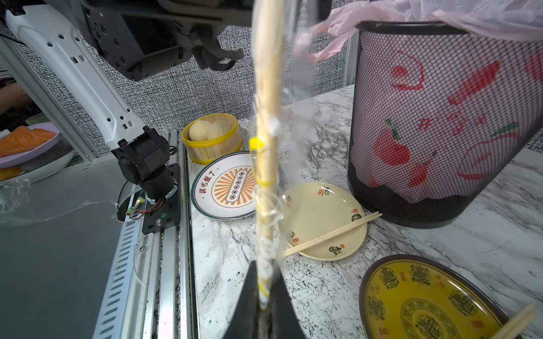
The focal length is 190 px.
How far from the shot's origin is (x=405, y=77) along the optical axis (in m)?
0.207

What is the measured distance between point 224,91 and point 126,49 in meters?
0.576

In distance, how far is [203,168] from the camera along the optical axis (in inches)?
19.11

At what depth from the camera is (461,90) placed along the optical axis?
0.184 metres

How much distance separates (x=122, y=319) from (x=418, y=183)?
1.513 ft

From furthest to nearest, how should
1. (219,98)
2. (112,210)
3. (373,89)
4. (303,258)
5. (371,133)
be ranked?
(219,98) → (112,210) → (303,258) → (371,133) → (373,89)

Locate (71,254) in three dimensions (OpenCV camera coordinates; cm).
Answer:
(-37.8, 16.5, 37.0)

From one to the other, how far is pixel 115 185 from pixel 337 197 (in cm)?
56.9

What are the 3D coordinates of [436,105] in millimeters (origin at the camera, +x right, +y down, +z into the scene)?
(183, -58, 201)

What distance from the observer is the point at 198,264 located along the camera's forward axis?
12.63 inches

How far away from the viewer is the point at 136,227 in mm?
399

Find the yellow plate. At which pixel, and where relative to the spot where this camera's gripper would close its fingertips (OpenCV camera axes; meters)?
[428,308], offset (0.201, 0.114, 0.138)

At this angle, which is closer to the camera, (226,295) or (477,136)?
(477,136)

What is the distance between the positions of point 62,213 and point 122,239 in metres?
0.226

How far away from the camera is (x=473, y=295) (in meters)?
0.230

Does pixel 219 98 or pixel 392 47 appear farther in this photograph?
pixel 219 98

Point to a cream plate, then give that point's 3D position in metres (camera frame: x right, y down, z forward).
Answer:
(317, 212), at (0.100, 0.084, 0.360)

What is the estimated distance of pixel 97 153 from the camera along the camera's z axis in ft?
2.130

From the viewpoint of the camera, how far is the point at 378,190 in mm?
317
